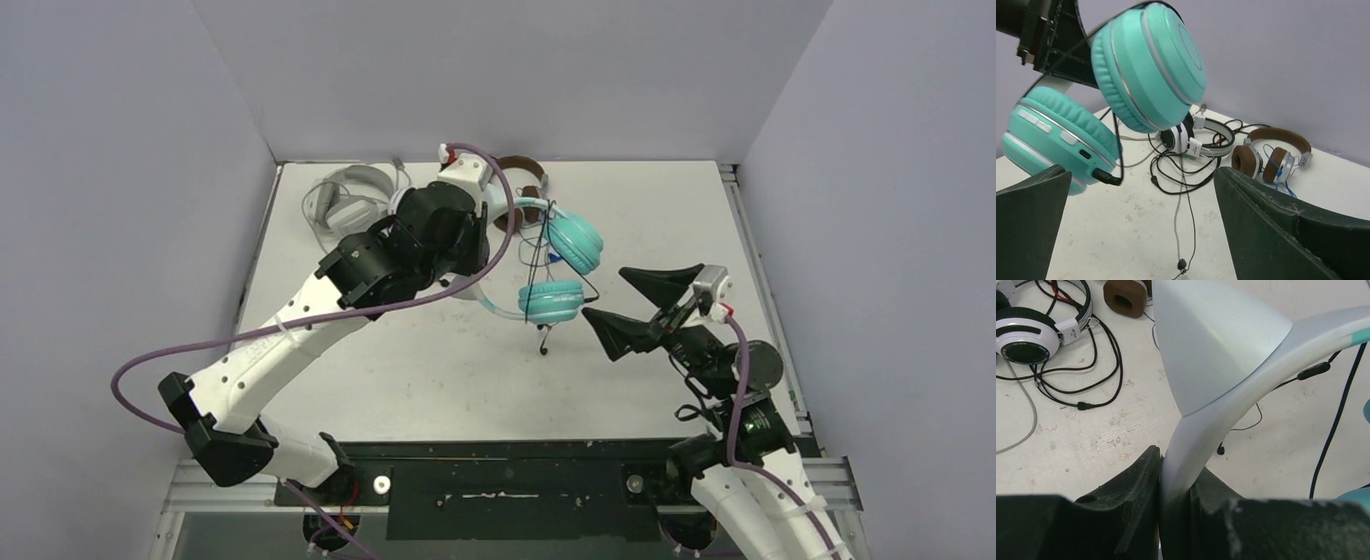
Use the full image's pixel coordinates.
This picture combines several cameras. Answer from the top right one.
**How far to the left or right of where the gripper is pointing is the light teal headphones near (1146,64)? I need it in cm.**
0.3cm right.

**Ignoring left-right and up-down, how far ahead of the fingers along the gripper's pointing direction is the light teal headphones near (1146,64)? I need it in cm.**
3.9cm.

